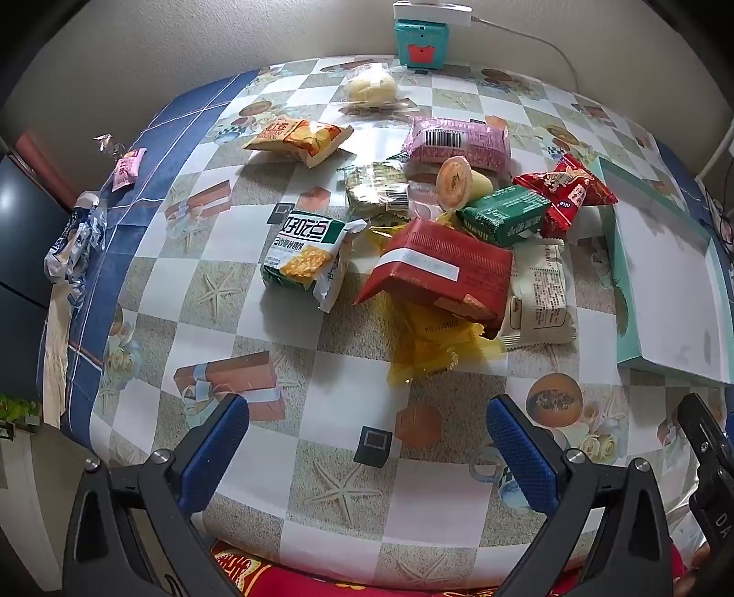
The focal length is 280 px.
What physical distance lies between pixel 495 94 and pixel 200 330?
47.2cm

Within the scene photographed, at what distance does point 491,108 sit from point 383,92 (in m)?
0.147

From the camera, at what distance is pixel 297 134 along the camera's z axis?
22.2cm

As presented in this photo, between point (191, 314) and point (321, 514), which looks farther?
point (191, 314)

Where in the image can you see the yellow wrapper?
[427, 349]

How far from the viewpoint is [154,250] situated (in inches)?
9.48

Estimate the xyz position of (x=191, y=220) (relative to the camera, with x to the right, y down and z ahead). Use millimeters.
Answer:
(-185, -101, 246)

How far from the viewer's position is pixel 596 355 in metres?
0.170

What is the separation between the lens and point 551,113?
0.267 m

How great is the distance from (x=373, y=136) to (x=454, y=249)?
202mm

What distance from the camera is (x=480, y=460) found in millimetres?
156

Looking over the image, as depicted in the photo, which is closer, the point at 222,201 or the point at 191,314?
the point at 191,314

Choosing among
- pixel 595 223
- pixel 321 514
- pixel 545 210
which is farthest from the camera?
pixel 595 223

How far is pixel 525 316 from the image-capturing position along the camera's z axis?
17.3cm

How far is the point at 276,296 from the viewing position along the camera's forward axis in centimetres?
20.8

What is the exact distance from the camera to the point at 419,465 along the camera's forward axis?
16.0 cm

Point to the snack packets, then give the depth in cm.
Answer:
(441, 262), 13.5 cm

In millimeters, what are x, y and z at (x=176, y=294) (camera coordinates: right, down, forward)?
(-175, -19, 218)

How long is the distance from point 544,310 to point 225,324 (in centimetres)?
23.9
